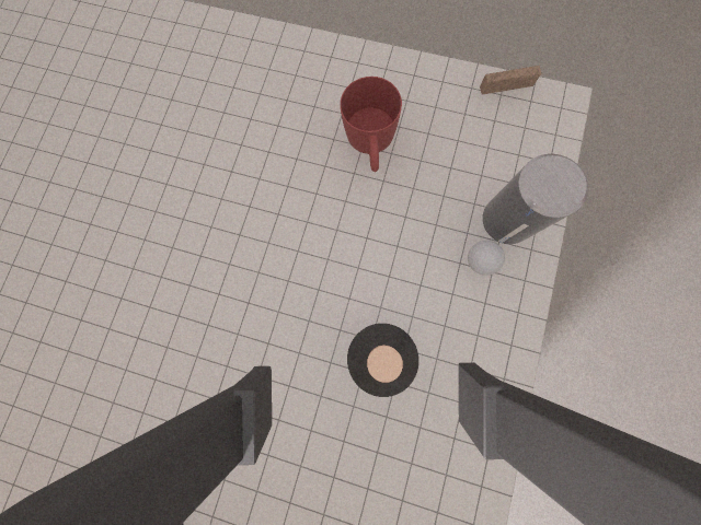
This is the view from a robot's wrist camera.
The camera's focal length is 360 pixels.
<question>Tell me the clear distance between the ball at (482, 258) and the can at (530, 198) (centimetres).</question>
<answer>1.1 centimetres</answer>
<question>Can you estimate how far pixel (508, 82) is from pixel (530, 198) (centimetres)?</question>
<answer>23.0 centimetres</answer>
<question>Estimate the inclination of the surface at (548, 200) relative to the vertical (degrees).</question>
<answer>90°</answer>
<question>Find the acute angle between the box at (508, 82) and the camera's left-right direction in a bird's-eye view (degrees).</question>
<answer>9°</answer>
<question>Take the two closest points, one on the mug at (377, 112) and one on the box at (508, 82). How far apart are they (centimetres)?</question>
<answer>12.8 centimetres</answer>
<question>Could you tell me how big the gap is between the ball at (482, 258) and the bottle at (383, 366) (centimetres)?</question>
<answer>11.8 centimetres</answer>
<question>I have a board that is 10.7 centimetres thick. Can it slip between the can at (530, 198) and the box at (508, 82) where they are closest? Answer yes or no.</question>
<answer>yes</answer>
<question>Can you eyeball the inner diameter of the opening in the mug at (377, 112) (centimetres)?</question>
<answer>7.2 centimetres</answer>
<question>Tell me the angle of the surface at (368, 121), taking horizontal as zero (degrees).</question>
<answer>0°</answer>
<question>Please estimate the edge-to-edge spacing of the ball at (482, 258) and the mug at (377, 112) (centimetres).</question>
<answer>15.1 centimetres</answer>
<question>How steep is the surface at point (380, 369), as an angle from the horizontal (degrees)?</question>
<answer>0°</answer>
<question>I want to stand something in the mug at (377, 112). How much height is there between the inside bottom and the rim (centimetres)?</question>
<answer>5.7 centimetres</answer>
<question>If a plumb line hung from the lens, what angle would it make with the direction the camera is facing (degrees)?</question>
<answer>11°</answer>
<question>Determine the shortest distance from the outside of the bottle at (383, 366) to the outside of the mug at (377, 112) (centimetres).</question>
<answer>19.0 centimetres</answer>
